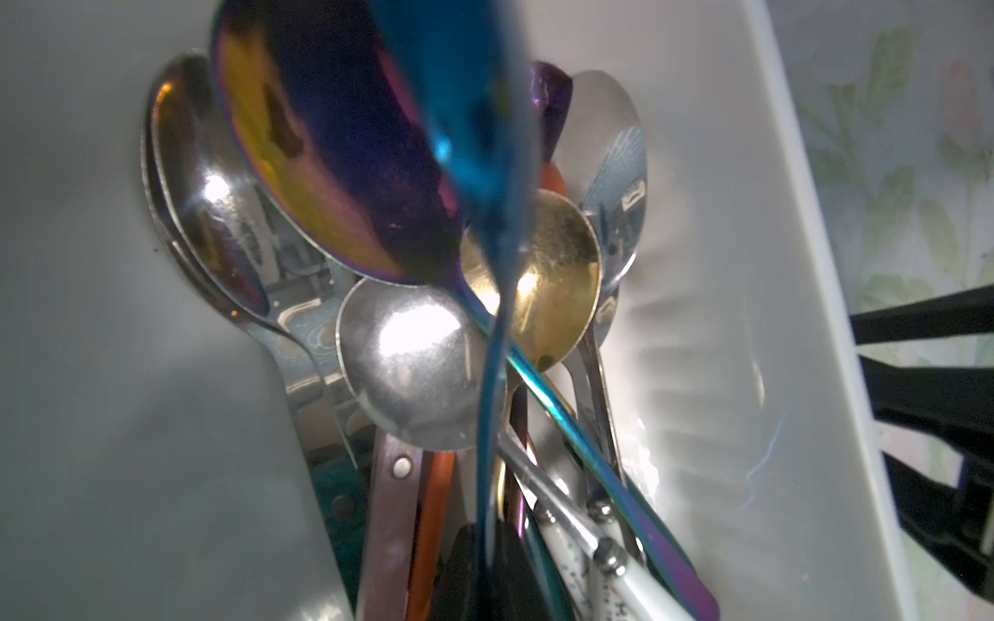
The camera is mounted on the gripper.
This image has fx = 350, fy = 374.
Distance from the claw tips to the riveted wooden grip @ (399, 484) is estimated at 2.7 cm.
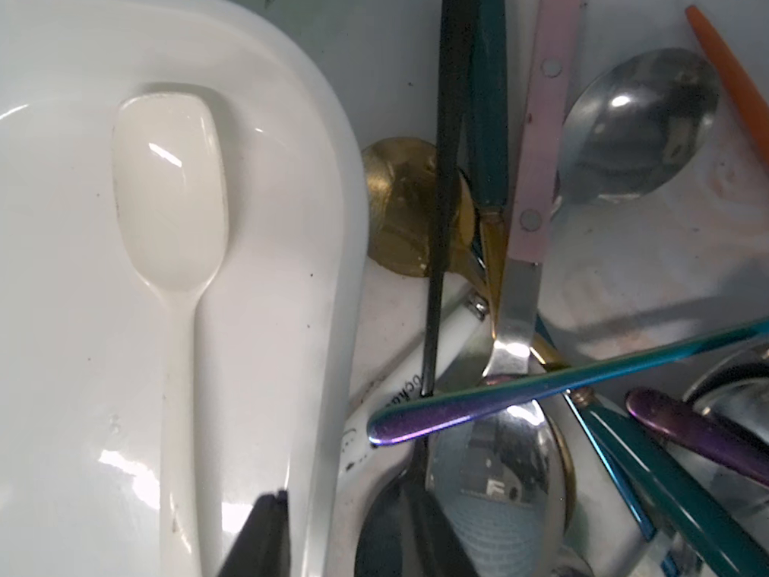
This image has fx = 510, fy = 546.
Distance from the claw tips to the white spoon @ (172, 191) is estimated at 11.3 cm.
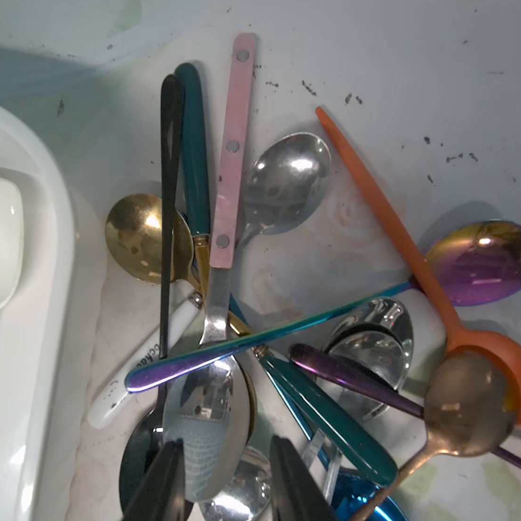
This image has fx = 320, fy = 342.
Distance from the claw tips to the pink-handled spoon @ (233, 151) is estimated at 13.0 cm.
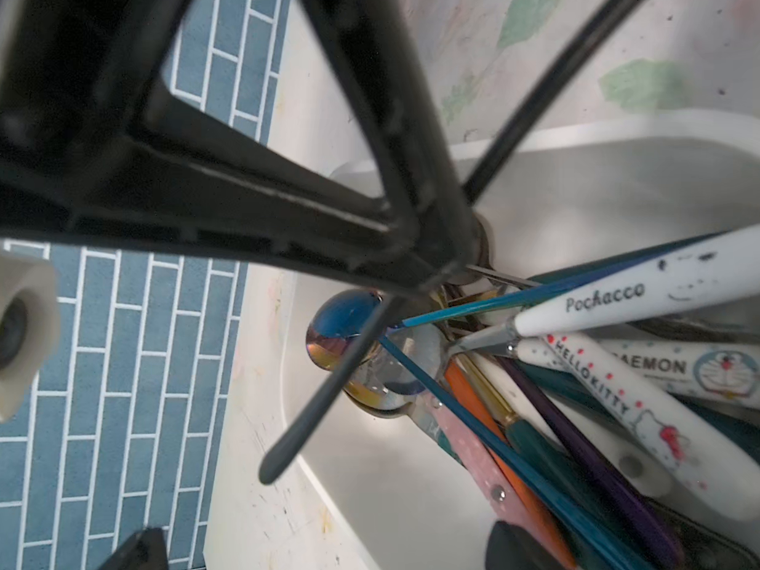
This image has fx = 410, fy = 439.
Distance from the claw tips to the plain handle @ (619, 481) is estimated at 10.0 cm.
